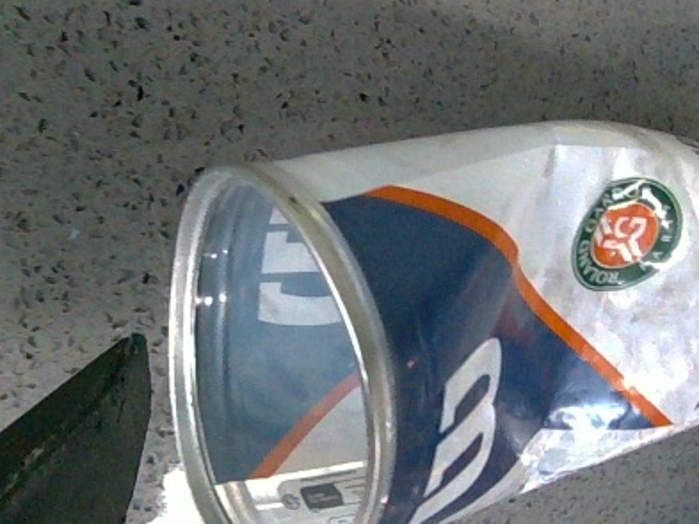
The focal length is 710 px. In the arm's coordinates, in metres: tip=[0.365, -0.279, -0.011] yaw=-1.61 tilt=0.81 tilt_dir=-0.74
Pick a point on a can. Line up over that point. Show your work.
Can: pixel (361, 336)
Spot straight below the gripper: (422, 362)
Gap right in the image ≈ -0.011 m
Gap up in the image ≈ 0.005 m
Image right, in the arm's axes = (cos(yaw), sin(yaw)) = (cos(-1.61), sin(-1.61)) = (-0.039, -0.999)
Image up, in the arm's axes = (-sin(yaw), cos(yaw)) = (0.999, -0.039)
Move = gap right × image right + gap up × image up = -0.011 × (-0.039, -0.999) + 0.005 × (0.999, -0.039) = (0.005, 0.011) m
Goal = tip + move = (0.365, -0.279) + (0.005, 0.011) = (0.370, -0.268) m
Length of the move = √(0.005² + 0.011²) = 0.012 m
Lined up to begin with (within 0.02 m)? 0.012 < 0.02, so yes
